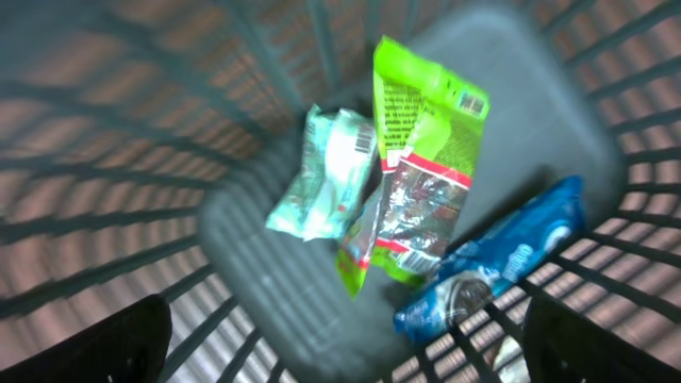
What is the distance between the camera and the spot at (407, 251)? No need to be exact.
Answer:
~30 centimetres
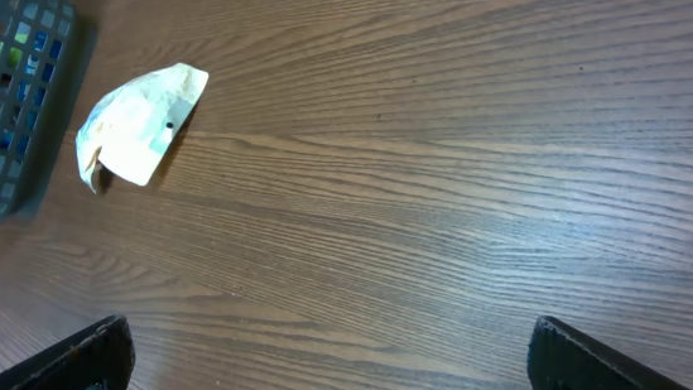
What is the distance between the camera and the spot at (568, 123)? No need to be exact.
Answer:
~29 centimetres
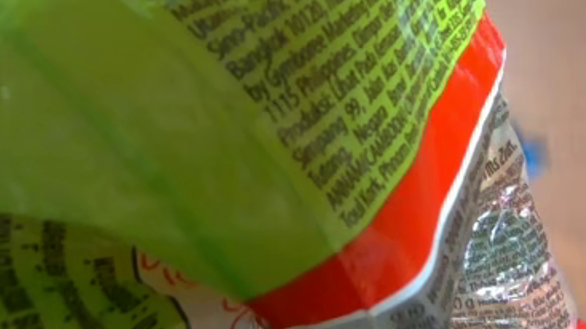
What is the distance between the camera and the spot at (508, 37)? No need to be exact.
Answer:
~42 centimetres
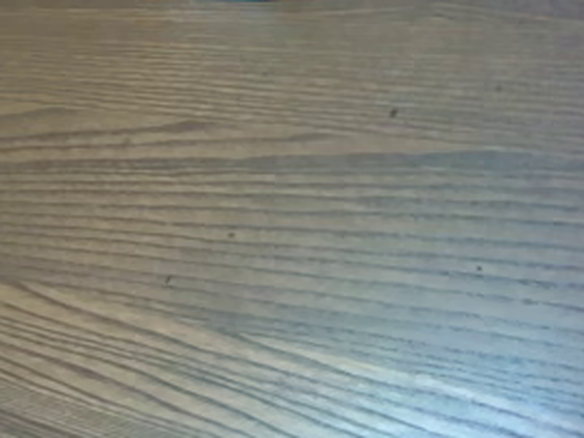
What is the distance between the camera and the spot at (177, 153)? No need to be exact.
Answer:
~42 centimetres
